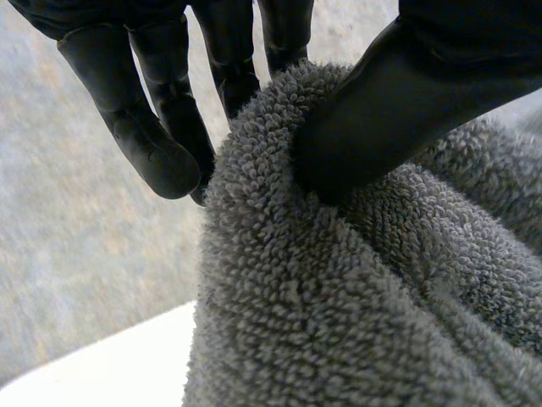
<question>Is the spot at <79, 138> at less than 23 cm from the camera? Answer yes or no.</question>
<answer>no</answer>
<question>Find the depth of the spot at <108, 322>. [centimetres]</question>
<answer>Its depth is about 57.4 cm.</answer>
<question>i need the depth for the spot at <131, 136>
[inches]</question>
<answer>Somewhere near 4.6 in.</answer>
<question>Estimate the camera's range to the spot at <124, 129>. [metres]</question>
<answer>The camera is 0.118 m from the spot at <124, 129>.</answer>
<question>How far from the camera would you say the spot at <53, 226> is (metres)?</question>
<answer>Around 0.538 m.</answer>
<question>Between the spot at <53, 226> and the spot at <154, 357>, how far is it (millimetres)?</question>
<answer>276 mm</answer>
